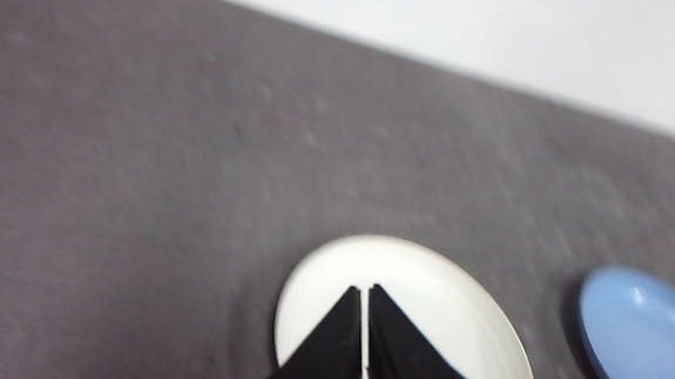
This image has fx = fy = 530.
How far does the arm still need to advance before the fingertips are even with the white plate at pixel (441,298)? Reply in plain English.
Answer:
11.3 inches along the approach axis.
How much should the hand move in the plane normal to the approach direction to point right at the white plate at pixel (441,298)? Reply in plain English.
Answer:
Shift 2.5 inches right and 7.5 inches down.
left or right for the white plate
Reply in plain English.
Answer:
Easy: right.
